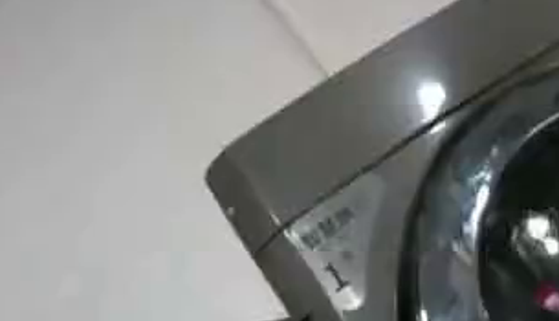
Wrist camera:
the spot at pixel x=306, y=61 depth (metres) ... 1.8
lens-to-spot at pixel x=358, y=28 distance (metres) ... 1.8
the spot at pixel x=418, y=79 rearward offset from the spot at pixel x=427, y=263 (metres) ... 0.1
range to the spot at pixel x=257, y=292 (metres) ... 1.5
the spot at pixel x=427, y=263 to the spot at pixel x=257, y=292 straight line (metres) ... 0.9
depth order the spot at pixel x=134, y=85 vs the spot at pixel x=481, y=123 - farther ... spot at pixel x=134, y=85
